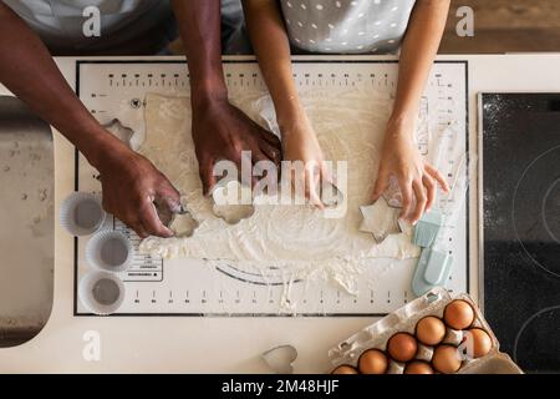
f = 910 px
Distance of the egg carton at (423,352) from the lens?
1317 millimeters
